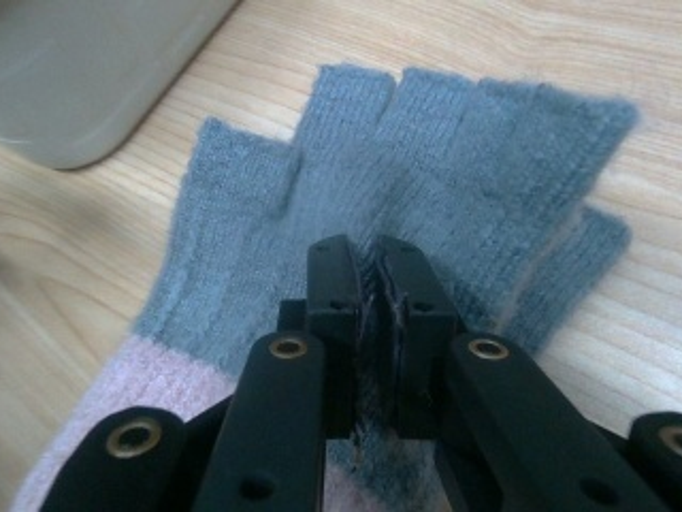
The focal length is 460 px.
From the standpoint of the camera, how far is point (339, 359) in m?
0.074

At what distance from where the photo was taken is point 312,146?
11.9 centimetres

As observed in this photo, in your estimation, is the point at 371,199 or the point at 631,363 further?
the point at 631,363

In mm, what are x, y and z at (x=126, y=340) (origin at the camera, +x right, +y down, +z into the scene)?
(-69, 27, 145)

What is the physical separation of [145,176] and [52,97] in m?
0.042

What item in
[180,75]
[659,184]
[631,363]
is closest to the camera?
[631,363]

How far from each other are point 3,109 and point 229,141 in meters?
0.091

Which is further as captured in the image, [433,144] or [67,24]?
[67,24]

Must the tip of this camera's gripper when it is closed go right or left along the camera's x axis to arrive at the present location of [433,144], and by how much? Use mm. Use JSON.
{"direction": "right", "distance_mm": 20}

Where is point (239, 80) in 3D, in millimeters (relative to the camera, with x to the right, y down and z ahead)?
(-44, -76, 198)

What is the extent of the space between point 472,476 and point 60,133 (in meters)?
0.179

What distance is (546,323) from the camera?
0.115 m

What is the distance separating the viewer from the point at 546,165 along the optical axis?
0.108 m

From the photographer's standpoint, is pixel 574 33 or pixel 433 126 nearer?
pixel 433 126

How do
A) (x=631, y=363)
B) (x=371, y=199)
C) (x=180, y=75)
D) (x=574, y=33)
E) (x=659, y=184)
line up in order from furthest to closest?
(x=180, y=75) > (x=574, y=33) > (x=659, y=184) > (x=631, y=363) > (x=371, y=199)

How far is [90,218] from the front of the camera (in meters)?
0.179

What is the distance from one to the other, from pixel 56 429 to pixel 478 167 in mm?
151

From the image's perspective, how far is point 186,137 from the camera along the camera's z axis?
0.189 metres

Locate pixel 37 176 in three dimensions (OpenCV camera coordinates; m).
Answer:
(-0.132, -0.035, 0.193)

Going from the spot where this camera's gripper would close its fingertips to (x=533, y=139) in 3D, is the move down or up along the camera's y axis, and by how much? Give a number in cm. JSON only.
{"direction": "up", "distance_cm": 3.3}

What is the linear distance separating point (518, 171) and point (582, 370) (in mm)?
61

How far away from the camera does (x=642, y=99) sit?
0.539 ft

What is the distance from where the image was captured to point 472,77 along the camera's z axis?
17.9 centimetres

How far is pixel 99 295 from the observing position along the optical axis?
164 mm

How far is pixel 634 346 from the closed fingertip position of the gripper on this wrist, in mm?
83

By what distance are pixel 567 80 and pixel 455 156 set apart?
9.2 centimetres

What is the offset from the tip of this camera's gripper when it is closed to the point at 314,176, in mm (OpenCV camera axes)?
(-9, -26, 0)
